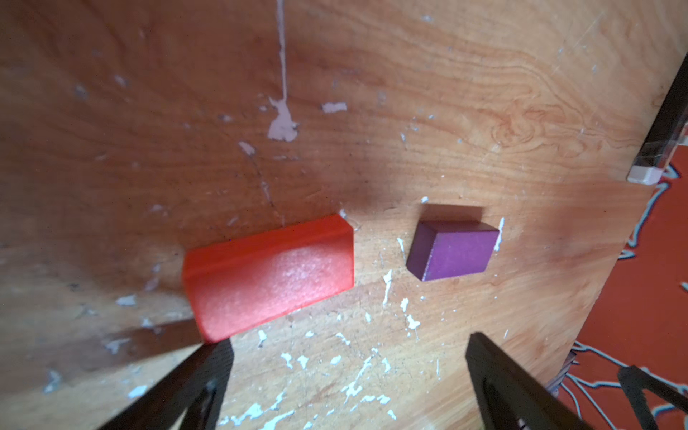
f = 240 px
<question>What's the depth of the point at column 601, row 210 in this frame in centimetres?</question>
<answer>27.5 cm</answer>
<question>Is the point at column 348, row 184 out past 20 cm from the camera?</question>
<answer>no</answer>
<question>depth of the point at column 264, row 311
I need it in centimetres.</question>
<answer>9.0 cm</answer>
